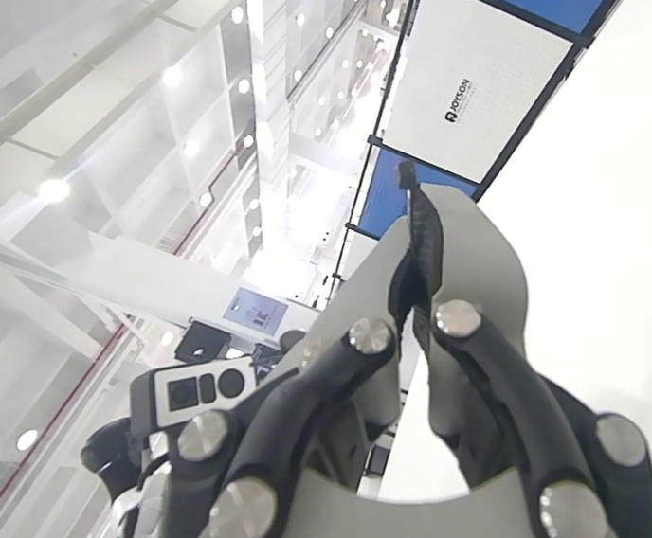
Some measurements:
* **depth of the surface at <330, 83> (m):** 8.6
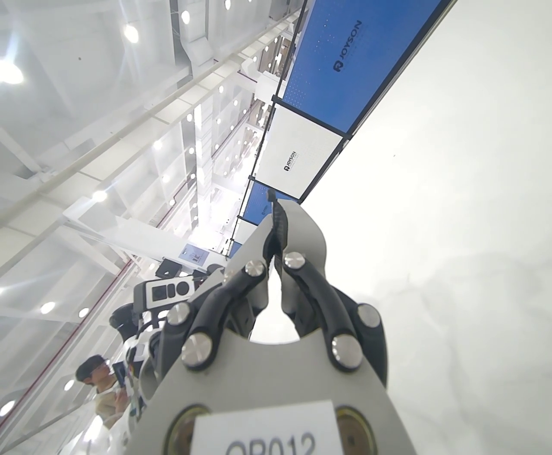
* **depth of the surface at <440, 416> (m):** 0.1
